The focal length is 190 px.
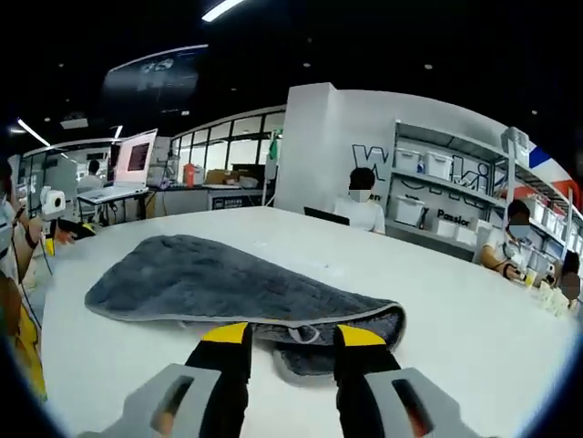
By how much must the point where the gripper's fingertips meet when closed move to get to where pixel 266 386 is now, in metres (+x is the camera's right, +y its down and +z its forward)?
(-0.039, 0.106, 0.027)

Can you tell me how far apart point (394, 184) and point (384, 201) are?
40.6cm

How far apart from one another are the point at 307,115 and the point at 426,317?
9.480ft

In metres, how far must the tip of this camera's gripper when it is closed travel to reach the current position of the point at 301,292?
0.129

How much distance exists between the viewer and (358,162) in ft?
7.822

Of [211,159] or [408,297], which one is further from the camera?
[211,159]

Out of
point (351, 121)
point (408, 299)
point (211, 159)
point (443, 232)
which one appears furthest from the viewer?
point (211, 159)

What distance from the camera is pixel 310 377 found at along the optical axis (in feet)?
0.567

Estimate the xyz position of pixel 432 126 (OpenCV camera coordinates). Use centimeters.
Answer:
(190.2, -147.5, 179.4)

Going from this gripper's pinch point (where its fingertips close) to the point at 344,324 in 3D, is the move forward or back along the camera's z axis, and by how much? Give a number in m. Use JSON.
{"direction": "forward", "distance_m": 0.081}

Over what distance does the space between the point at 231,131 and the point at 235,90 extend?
55.70 inches

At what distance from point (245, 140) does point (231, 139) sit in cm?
51.3

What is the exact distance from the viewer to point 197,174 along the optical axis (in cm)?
236.1

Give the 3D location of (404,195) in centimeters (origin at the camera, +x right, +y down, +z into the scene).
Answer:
(138.1, -48.0, 207.4)

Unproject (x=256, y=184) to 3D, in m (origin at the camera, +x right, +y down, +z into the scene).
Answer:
(-0.553, -0.746, 2.797)

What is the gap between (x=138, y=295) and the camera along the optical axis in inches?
8.77

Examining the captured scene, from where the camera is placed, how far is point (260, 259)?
0.330 metres

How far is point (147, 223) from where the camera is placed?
2.012 ft

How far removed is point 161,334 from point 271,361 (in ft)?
0.496

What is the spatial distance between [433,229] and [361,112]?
1854mm

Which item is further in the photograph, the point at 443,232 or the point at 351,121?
the point at 351,121

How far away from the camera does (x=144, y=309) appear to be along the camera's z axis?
192 mm

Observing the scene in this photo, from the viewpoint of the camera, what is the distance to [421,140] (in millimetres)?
1809

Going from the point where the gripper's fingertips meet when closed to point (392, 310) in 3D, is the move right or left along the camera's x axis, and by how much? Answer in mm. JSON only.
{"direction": "right", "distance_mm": 119}

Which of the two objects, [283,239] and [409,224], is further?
[409,224]

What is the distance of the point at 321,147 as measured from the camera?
244.4cm

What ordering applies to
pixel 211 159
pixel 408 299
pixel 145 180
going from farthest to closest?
pixel 211 159, pixel 145 180, pixel 408 299
